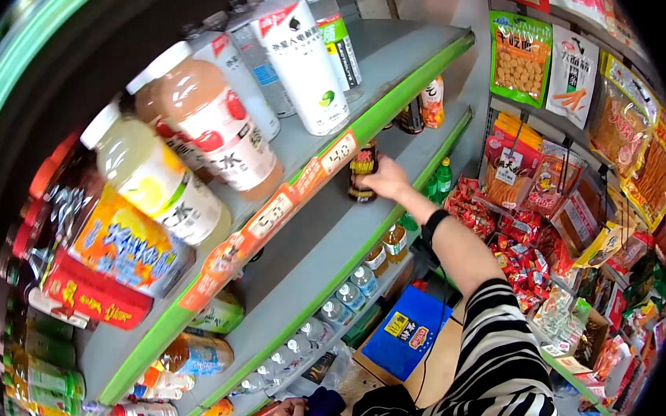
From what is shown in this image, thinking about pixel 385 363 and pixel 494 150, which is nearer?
pixel 494 150

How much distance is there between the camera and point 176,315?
0.784 feet

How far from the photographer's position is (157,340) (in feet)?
0.74

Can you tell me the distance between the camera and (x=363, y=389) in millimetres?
1022

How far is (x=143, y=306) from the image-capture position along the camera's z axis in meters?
0.22

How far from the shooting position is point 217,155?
0.22 m

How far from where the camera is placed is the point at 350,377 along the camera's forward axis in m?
1.10

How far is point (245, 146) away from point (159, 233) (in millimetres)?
132

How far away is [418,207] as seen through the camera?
1.351 feet

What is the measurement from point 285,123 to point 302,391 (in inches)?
41.25

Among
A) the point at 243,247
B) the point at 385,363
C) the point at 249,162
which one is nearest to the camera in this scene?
the point at 249,162

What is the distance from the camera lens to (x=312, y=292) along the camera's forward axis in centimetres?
49.5

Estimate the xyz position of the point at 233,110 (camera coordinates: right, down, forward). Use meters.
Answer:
(-0.091, -0.092, 0.201)

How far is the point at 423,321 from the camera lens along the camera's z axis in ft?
2.24

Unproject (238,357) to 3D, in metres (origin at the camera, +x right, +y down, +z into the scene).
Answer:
(-0.209, 0.340, 0.444)

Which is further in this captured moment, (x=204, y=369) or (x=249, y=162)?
(x=204, y=369)

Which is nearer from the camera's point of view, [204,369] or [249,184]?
[249,184]

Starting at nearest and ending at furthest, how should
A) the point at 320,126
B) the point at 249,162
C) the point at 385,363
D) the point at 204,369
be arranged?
1. the point at 249,162
2. the point at 320,126
3. the point at 204,369
4. the point at 385,363

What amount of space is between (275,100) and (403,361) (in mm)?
775

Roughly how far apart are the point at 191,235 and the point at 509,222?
0.94 metres

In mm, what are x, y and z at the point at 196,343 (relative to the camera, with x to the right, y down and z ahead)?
(-264, 267, 367)

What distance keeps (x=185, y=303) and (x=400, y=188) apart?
394mm

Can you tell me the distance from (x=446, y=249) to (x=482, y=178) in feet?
1.39
